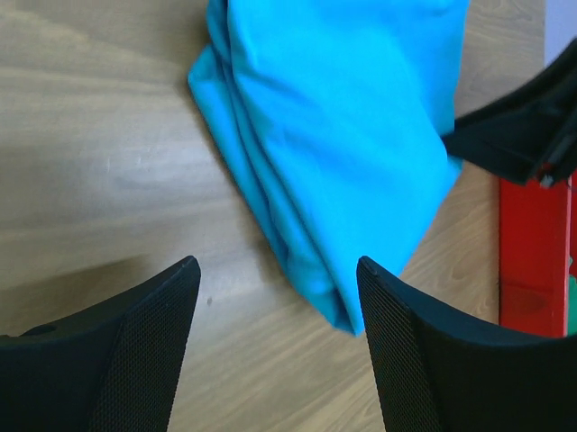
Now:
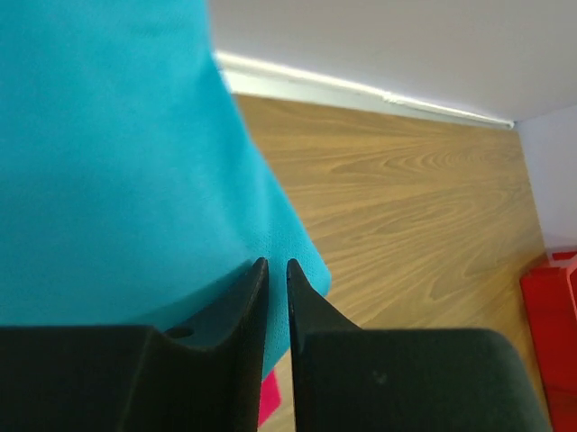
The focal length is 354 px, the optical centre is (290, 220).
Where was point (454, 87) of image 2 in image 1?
out of view
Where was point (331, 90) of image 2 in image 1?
out of view
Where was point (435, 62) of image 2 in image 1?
out of view
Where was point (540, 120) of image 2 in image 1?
out of view
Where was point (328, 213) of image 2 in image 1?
out of view
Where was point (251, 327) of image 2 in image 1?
on the gripper
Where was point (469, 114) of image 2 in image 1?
out of view
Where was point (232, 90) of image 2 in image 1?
out of view
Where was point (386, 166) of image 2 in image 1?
out of view
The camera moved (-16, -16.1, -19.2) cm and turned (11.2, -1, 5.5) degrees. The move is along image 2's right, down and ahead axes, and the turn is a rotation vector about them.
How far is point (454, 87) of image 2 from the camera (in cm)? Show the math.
Same point in image 1: out of view, so can't triangulate
Estimated depth: about 50.0 cm
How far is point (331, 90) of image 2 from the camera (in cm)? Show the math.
Same point in image 1: out of view, so can't triangulate
Estimated depth: about 37.9 cm
